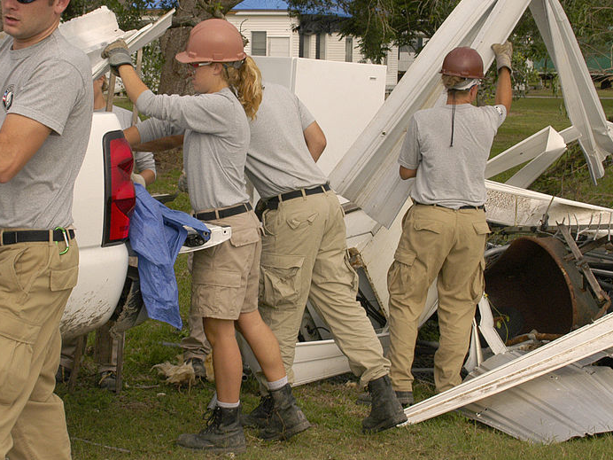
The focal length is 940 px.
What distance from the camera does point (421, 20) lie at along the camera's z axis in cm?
1278

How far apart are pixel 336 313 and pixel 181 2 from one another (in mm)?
8346

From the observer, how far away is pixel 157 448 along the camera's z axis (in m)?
4.42

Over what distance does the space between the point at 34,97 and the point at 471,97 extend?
3.07m

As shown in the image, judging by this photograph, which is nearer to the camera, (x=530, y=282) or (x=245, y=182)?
(x=245, y=182)

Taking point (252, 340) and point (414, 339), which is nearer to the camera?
point (252, 340)

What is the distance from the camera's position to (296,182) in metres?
4.73

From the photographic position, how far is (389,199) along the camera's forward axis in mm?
5638

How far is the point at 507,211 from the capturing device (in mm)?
6046

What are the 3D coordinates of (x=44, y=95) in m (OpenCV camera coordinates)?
(-0.80, -0.41, 2.82)

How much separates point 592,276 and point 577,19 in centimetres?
668

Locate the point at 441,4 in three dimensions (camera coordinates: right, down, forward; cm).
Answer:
(157, -263, 1094)

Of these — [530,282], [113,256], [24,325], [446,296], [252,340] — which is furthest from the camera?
[530,282]

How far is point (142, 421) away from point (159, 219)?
1.38 meters

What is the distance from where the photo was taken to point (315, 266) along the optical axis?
493 centimetres

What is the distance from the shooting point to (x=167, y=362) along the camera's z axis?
19.2 ft

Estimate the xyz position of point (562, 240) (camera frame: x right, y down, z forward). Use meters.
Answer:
(1.61, 0.07, 6.02)

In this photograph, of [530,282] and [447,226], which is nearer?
[447,226]

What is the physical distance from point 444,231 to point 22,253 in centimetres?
274

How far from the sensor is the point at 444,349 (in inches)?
211

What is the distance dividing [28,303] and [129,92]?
1.26 m

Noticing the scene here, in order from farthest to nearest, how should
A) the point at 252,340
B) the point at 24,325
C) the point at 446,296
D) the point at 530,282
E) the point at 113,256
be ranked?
the point at 530,282
the point at 446,296
the point at 252,340
the point at 113,256
the point at 24,325

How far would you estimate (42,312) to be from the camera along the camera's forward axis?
3020 millimetres
